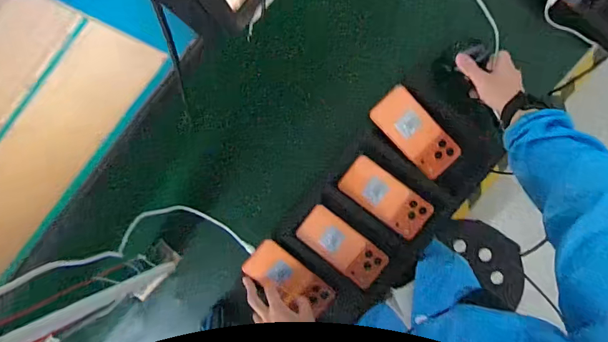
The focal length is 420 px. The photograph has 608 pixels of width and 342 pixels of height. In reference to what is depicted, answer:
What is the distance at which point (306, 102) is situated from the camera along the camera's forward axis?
73.2cm

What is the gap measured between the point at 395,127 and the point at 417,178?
0.099 m

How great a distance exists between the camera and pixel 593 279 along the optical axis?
1.236ft

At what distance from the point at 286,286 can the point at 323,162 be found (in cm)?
23.1

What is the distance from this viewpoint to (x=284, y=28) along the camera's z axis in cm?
69.0

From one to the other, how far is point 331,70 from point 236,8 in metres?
0.392

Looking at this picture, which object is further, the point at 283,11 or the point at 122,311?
the point at 122,311

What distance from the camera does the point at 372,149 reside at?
0.741 metres

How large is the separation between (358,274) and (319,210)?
0.132 meters

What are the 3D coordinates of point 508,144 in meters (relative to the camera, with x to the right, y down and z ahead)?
(0.279, -0.036, 0.567)

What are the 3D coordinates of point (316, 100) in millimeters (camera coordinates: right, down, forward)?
(23, -124, 730)

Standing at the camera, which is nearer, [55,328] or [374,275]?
[55,328]

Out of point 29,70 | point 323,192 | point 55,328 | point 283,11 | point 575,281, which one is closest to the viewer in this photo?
point 29,70

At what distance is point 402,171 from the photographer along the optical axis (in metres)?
0.735

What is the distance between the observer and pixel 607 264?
14.74 inches

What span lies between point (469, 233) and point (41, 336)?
90.9 cm

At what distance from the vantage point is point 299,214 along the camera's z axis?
75.6cm

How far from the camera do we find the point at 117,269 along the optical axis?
0.751 metres

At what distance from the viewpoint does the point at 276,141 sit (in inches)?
28.88

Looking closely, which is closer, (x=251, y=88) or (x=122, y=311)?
(x=251, y=88)

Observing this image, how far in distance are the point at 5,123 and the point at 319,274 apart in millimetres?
606

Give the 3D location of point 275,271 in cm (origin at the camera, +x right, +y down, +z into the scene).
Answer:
(-5.1, 17.9, 74.0)

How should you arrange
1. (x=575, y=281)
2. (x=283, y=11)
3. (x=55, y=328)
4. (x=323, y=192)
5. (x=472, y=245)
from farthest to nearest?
(x=472, y=245) → (x=323, y=192) → (x=283, y=11) → (x=55, y=328) → (x=575, y=281)
